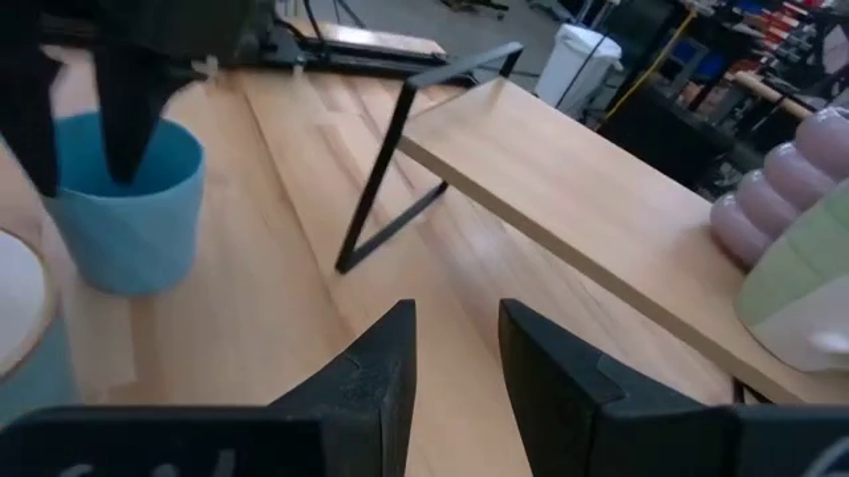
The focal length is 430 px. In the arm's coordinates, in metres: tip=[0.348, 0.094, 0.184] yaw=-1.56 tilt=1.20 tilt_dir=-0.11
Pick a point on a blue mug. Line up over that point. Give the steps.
Blue mug: at (128, 224)
Where the gripper would land: below the image
Error right in the image ≈ -0.149 m
Error up in the image ≈ 0.119 m
Image right, in the arm's axes = (cos(yaw), sin(yaw)) = (cos(-1.56), sin(-1.56)) = (0.011, -1.000)
Image up, in the arm's axes = (-sin(yaw), cos(yaw)) = (1.000, 0.011)
Move = error right * image right + error up * image up = -0.149 * (0.011, -1.000) + 0.119 * (1.000, 0.011) = (0.117, 0.150) m
New position = tip + move = (0.348, 0.094) + (0.117, 0.150) = (0.465, 0.244) m
Distance to move = sqrt(0.117^2 + 0.150^2) = 0.190 m
Already lined up (within 0.02 m)? 0.190 >= 0.02, so no
